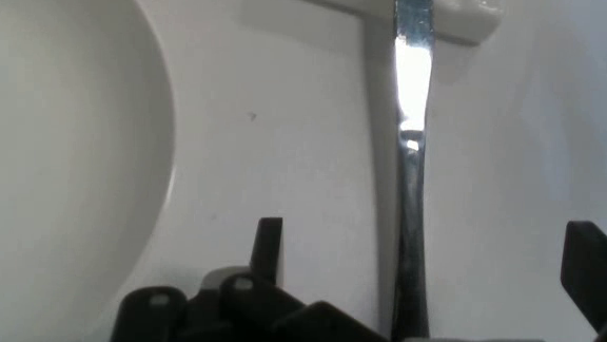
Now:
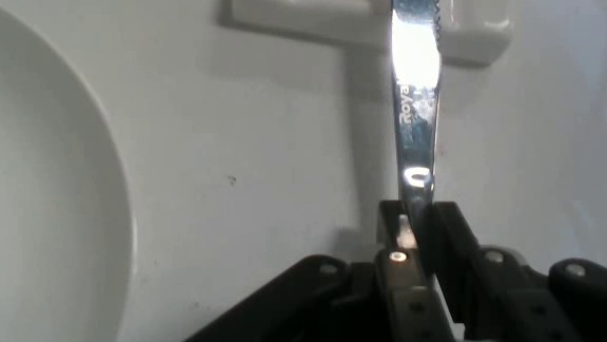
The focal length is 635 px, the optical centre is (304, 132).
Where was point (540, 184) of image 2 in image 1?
[515, 147]
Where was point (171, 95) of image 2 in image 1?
[209, 40]
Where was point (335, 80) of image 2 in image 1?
[350, 43]
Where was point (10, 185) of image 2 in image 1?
[68, 98]
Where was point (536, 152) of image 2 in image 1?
[514, 121]
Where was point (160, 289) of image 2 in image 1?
[191, 201]
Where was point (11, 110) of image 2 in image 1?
[73, 34]
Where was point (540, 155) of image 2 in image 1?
[516, 124]
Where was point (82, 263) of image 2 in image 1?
[129, 168]
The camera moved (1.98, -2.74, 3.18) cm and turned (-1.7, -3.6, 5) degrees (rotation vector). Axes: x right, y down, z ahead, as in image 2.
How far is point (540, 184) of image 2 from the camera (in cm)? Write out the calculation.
Match in image 1: (515, 147)
Lens distortion: small
Without the rotation = (515, 147) rotated by (1.7, 3.6, -5) degrees = (560, 108)
Disparity in y = 108 - 184 = -76 px
Pixels from centre = 108 - 132 = -24 px
Depth = (focal length * move down - pixels from centre * move ahead) / disparity = (635 * (-2.74) - (-24) * 3.18) / (-76) = (-1739.9 - (-76.32)) / (-76) = -1663.58 / (-76) = 21.9 cm
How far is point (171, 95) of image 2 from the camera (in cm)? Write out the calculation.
Match in image 1: (209, 40)
Lens distortion: small
Without the rotation = (209, 40) rotated by (1.7, 3.6, -5) degrees = (241, 28)
Disparity in x = 241 - 171 = 70 px
Pixels from centre = 241 - 304 = -63 px
Depth = (focal length * move right - pixels from centre * move ahead) / disparity = (635 * 1.98 - (-63) * 3.18) / 70 = (1257.3 - (-200.34)) / 70 = 1457.64 / 70 = 20.8 cm
